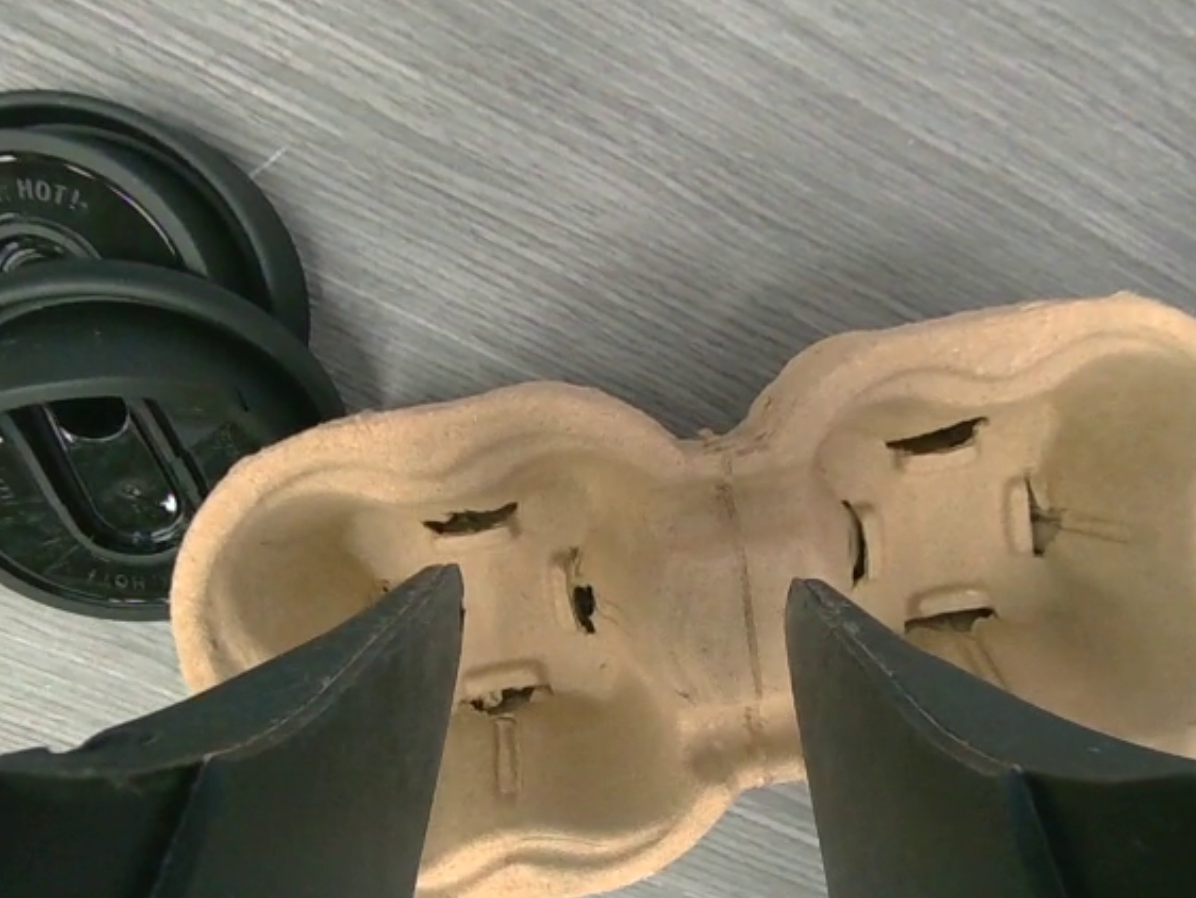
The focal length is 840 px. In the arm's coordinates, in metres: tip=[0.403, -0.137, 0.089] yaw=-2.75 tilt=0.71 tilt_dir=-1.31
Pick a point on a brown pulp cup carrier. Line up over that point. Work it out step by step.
Brown pulp cup carrier: pixel (1037, 486)
Going straight down, the gripper lands at: (605, 555)
Gap right in the image ≈ 0.105 m
Gap up in the image ≈ 0.013 m
Image right, in the arm's axes = (cos(yaw), sin(yaw)) = (cos(-2.75), sin(-2.75)) = (-0.924, -0.382)
Image up, in the arm's axes = (-sin(yaw), cos(yaw)) = (0.382, -0.924)
Move = gap right × image right + gap up × image up = 0.105 × (-0.924, -0.382) + 0.013 × (0.382, -0.924) = (-0.092, -0.052) m
New position = tip + move = (0.403, -0.137) + (-0.092, -0.052) = (0.311, -0.189) m
Distance to move = √((-0.092)² + (-0.052)²) = 0.106 m
Already lined up (within 0.02 m)? 0.106 ≥ 0.02, so no
